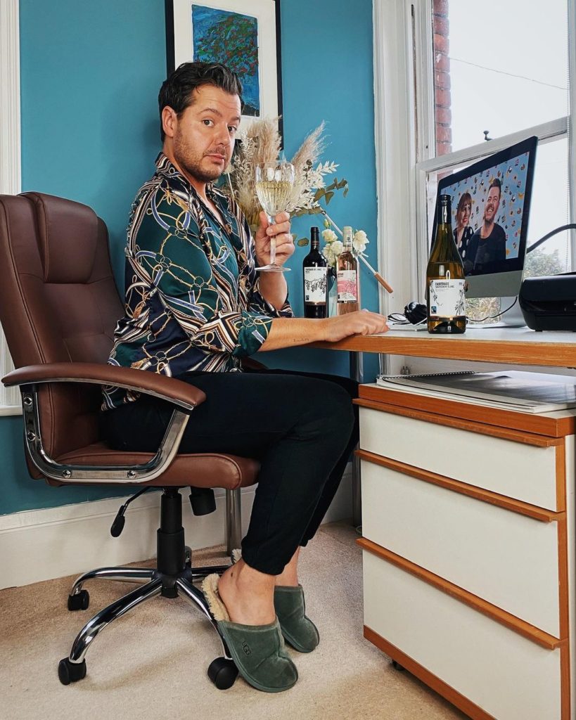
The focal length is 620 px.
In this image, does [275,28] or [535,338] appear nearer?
[535,338]

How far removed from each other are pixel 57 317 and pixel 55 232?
0.22 m

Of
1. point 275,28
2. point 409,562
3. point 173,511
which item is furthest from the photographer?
point 275,28

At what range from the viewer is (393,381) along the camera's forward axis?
1.35m

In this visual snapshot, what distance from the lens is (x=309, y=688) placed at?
134 cm

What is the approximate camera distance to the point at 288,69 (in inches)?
91.7

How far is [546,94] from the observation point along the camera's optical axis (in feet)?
6.61

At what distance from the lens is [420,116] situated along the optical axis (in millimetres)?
2521

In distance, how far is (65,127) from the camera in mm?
1938

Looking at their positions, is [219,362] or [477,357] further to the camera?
[219,362]

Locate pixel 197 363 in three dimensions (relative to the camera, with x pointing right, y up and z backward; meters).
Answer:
(-0.21, -0.01, -1.46)

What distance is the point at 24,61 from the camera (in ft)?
6.15

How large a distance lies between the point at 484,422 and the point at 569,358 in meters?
0.22

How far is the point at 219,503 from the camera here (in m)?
2.24

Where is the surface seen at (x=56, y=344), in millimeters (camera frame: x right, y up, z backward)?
(-554, 38, -1489)

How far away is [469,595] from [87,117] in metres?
1.75

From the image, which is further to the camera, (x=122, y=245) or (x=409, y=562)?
(x=122, y=245)

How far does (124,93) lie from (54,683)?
5.60 feet

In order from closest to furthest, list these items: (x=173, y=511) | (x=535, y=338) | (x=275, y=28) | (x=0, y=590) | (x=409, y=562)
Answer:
1. (x=535, y=338)
2. (x=409, y=562)
3. (x=173, y=511)
4. (x=0, y=590)
5. (x=275, y=28)

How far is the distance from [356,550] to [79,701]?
106 centimetres

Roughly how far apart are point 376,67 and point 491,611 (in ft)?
7.05

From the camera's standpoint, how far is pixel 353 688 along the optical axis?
4.38ft

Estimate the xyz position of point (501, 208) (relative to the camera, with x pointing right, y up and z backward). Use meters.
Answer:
(0.54, 0.38, -1.56)
